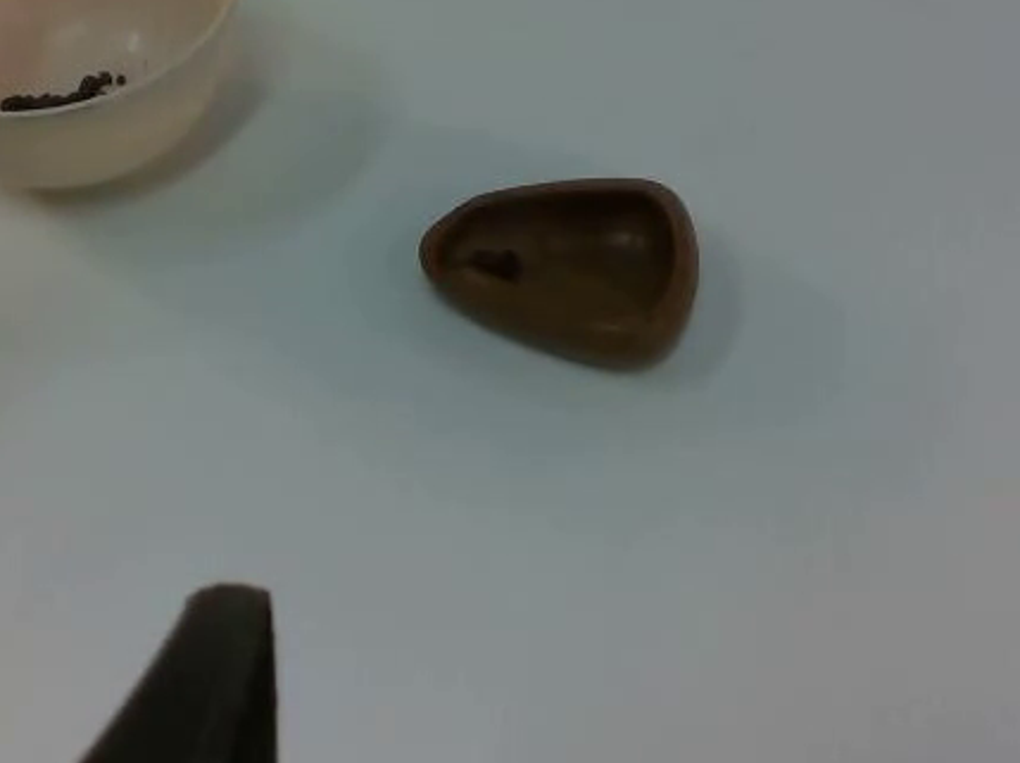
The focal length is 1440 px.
I'm about to grab the cup. How wide is it? Roughly is fine. Say it as you would aloud.
Answer: six centimetres
What is the real-world size of the cup at its longest? Roughly is fine. Say it as you would aloud.
Answer: nine centimetres
Is it the bowl or the cup that's closer to the camera?
Answer: the cup
